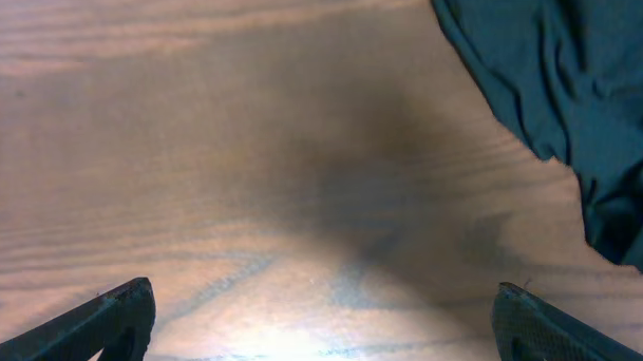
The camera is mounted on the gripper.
Input: Depth estimate for the spot at pixel [572, 295], please. Report lengths in cm. Just the number.
Output: 21.1
Input: Need depth of the spot at pixel [180, 109] from the camera. Report lengths in cm. Just the number.
Output: 26.4
Input: Tell me the distance from the camera to the spot at pixel [351, 220]. Report lengths in cm. Just the number.
Output: 23.3
Input: From where the camera is, is the spot at pixel [269, 100] the more distant one compared to the spot at pixel [147, 328]? True or false?
Output: true
Input: What's the depth of the spot at pixel [148, 168] in this frame in cm? Just the number.
Output: 25.2
Input: I want to know how far the spot at pixel [49, 143] is from the camera. Report lengths in cm. Just the number.
Output: 26.2
